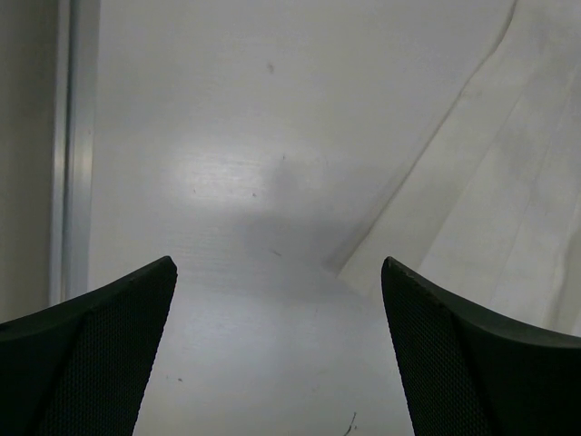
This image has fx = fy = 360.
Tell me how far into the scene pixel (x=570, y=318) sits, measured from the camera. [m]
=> 0.345 m.
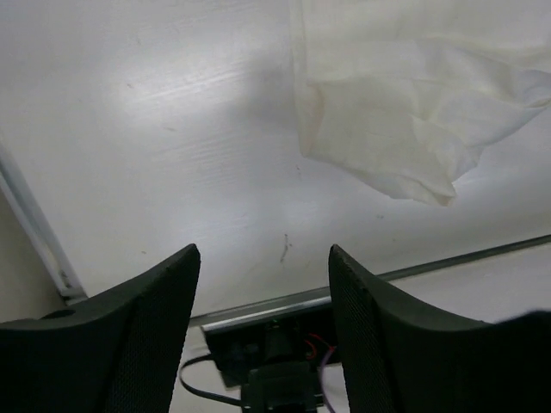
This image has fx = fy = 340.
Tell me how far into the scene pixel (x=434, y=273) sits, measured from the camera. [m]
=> 0.448 m.
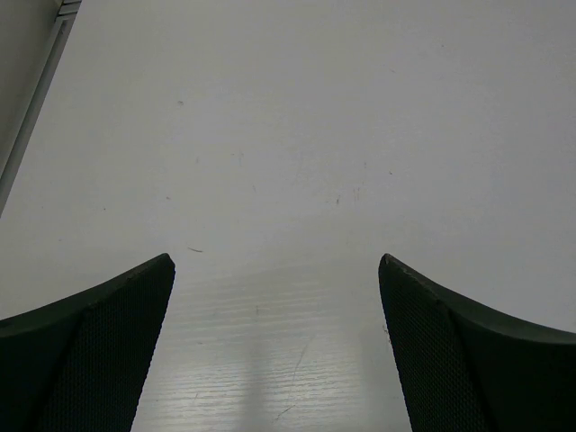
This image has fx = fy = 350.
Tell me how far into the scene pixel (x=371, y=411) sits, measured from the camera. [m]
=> 0.197 m.
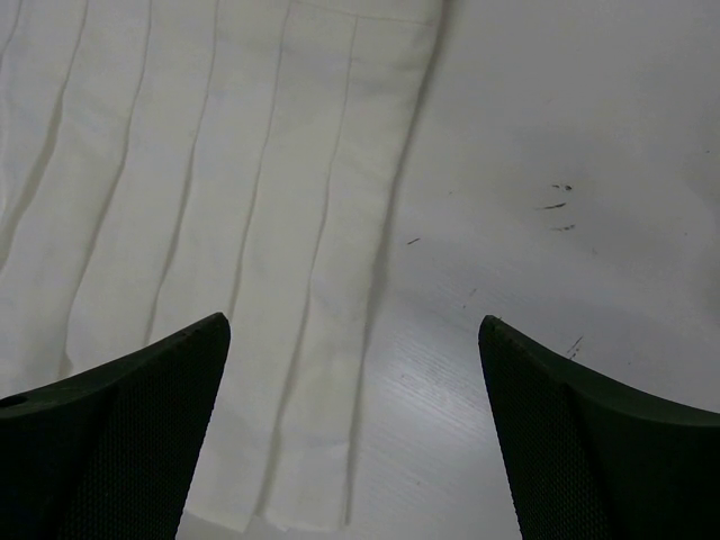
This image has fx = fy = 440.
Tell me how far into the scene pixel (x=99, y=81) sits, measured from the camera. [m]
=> 0.245 m.
